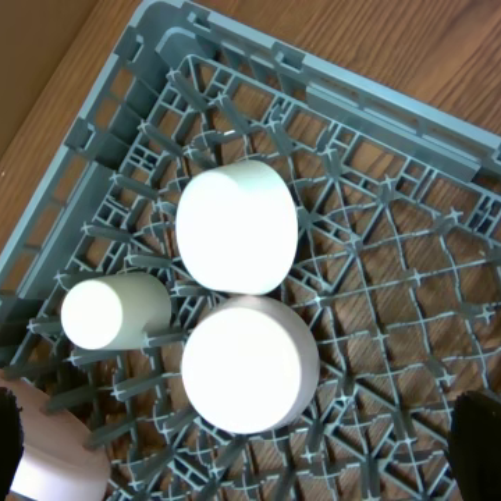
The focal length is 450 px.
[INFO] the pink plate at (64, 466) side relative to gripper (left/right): Left.
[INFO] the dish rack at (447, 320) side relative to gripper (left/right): Right.
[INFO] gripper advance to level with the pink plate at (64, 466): 156 mm.
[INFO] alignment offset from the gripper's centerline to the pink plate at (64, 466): 123 mm to the left; 206 mm down.
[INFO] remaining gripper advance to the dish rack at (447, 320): 263 mm.
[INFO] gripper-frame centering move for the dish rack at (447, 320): 186 mm to the right; 151 mm down.
